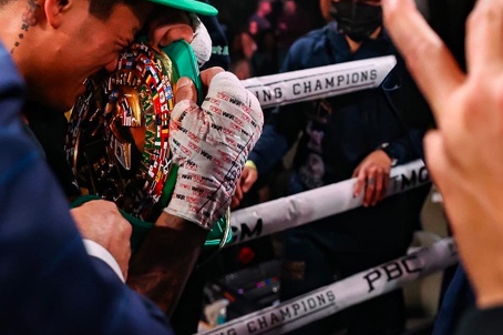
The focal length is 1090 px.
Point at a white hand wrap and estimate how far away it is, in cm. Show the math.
Position in the image: (212, 149)
Edges: (191, 221), (234, 74)
Span in the image = sqrt((234 - 191)^2 + (221 - 74)^2) = 153 px
Real span: about 18.2 cm
Distance from the camera = focal length * real span / span in the image = 1090 * 18.2 / 153 = 129.7 cm
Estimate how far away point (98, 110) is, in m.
1.371
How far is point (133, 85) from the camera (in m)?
1.337
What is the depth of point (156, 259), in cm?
127.5
